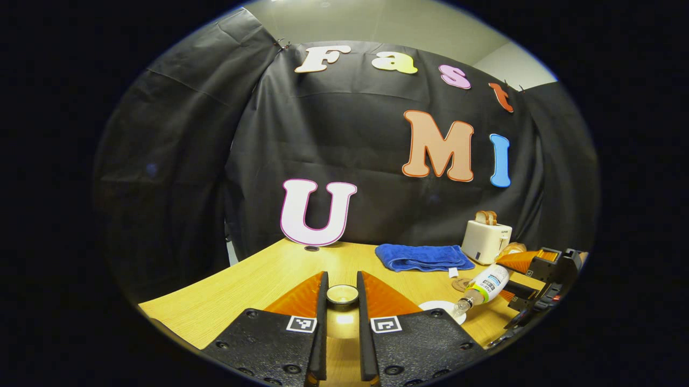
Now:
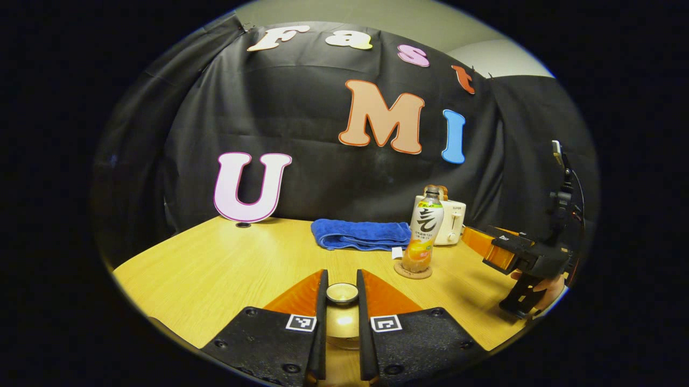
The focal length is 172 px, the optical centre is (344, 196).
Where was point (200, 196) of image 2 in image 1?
[267, 221]
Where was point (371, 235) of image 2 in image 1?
[431, 258]
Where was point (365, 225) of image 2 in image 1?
[424, 249]
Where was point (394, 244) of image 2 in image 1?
[450, 265]
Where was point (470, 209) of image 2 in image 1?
[514, 230]
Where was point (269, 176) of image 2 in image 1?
[336, 203]
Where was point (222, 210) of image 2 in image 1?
[290, 234]
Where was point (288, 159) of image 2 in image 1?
[354, 188]
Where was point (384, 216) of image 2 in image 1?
[439, 240]
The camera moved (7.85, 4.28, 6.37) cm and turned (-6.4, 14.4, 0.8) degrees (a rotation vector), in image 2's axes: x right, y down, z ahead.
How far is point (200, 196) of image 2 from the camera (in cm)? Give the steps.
In image 1: (267, 221)
Lens distortion: too large to triangulate
Estimated depth ≈ 54.4 cm
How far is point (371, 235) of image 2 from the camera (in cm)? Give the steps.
In image 1: (431, 258)
Lens distortion: too large to triangulate
Estimated depth ≈ 49.7 cm
